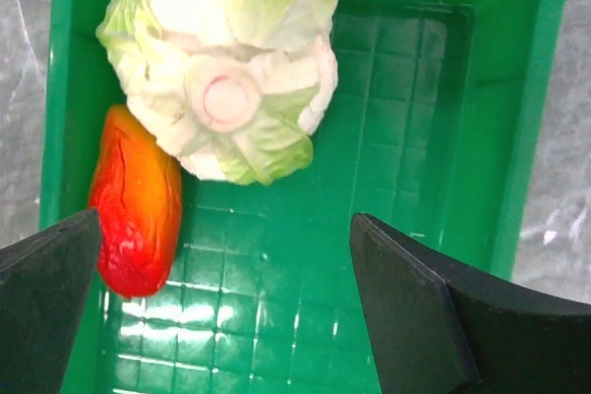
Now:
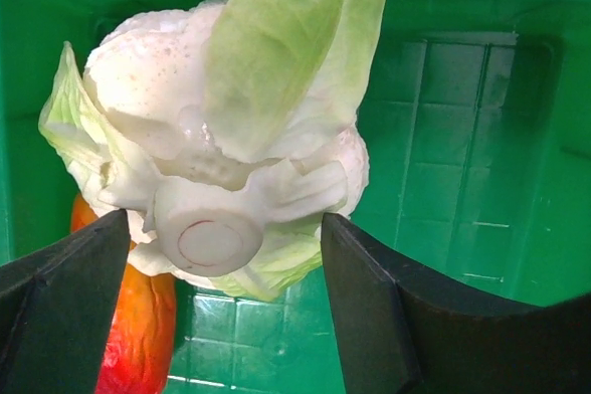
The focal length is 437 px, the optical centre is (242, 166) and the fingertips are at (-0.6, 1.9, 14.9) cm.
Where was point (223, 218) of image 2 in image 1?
[236, 74]
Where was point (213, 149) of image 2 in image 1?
[231, 39]
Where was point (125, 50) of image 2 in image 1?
out of view
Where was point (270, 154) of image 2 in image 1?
[270, 44]
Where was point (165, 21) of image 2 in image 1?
out of view
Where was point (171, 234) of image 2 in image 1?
[198, 90]
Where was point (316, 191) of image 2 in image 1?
[299, 75]
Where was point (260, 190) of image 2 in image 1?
[266, 67]
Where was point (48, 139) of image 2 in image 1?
[104, 45]
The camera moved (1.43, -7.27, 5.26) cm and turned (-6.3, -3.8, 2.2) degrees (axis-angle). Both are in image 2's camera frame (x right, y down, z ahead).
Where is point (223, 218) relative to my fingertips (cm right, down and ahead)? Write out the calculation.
Match in image 1: (236, 74)
Lens distortion: small
Corrected for the turn = (236, 74) rotated by (6.3, 3.8, -2.2) degrees = (261, 22)
Disparity in y = 22 - 218 = -196 px
Pixels from centre = 22 - 166 = -144 px
Depth = (focal length · move down - pixels from centre · move ahead) / disparity = (437 · (-7.27) - (-144) · 5.26) / (-196) = (-3176.99 - (-757.44)) / (-196) = -2419.55 / (-196) = 12.3 cm
Right of the camera = (x - centre x) · depth / focal length = (223 - 242) · 12.3 / 437 = -0.5 cm
Down from the camera = (y - centre y) · depth / focal length = (218 - 166) · 12.3 / 437 = 1.5 cm
From the fingertips = (right, down, depth) - fingertips = (-0.5, 1.5, 12.3) - (-0.6, 1.9, 14.9) = (0.1, -0.4, -2.6) cm
Is that point where the fingertips would close? no
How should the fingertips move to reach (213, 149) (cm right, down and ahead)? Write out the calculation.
Match in image 1: (231, 39)
Lens distortion: small
Corrected for the turn = (231, 39) rotated by (6.3, 3.8, -2.2) degrees = (254, -15)
Disparity in y = -15 - 149 = -164 px
Pixels from centre = -15 - 166 = -181 px
Depth = (focal length · move down - pixels from centre · move ahead) / disparity = (437 · (-7.27) - (-181) · 5.26) / (-164) = (-3176.99 - (-952.06)) / (-164) = -2224.93 / (-164) = 13.6 cm
Right of the camera = (x - centre x) · depth / focal length = (213 - 242) · 13.6 / 437 = -0.9 cm
Down from the camera = (y - centre y) · depth / focal length = (149 - 166) · 13.6 / 437 = -0.5 cm
From the fingertips = (right, down, depth) - fingertips = (-0.9, -0.5, 13.6) - (-0.6, 1.9, 14.9) = (-0.3, -2.4, -1.3) cm
Is that point where the fingertips would close? no
